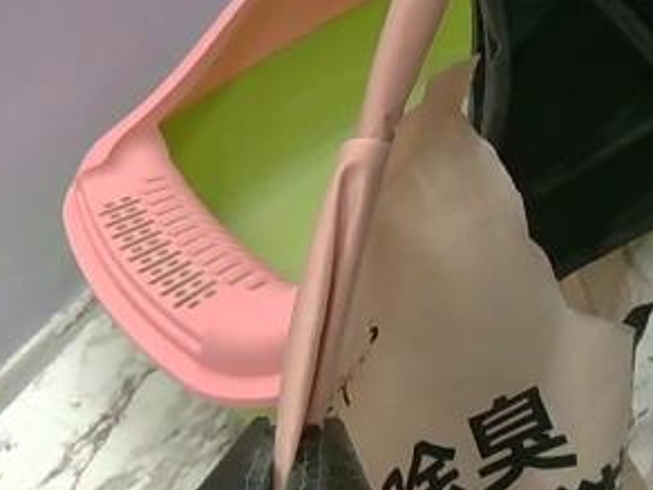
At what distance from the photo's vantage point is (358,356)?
169 millimetres

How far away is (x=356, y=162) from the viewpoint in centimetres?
15.1

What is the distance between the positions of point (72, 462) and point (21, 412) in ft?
0.216

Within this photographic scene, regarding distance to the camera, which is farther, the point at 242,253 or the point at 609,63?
the point at 242,253

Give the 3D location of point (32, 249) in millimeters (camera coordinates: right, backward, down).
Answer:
(-197, -589, 4)

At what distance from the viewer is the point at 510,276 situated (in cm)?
19.2

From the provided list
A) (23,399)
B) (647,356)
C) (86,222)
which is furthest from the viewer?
(23,399)

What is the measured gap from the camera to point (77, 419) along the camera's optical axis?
0.520m

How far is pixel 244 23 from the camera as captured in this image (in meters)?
0.569

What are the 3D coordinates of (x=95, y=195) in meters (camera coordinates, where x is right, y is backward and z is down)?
(-0.134, -0.515, -0.028)

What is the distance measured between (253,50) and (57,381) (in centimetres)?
25.0

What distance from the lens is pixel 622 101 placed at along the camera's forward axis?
7.85 inches

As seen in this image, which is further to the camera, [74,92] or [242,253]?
[74,92]

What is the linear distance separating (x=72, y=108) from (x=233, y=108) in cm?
10.6

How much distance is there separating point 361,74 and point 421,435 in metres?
0.490

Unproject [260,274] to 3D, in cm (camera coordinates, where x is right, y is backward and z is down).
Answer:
(-3.3, -43.8, 1.5)

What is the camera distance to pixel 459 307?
18.4cm

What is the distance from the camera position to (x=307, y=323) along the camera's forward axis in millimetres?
140

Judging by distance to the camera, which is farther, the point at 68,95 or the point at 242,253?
the point at 68,95

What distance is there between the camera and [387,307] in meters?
0.174

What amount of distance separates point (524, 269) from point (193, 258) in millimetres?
283

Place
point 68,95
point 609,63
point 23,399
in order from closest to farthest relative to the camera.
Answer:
1. point 609,63
2. point 23,399
3. point 68,95

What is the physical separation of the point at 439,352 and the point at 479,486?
33 millimetres
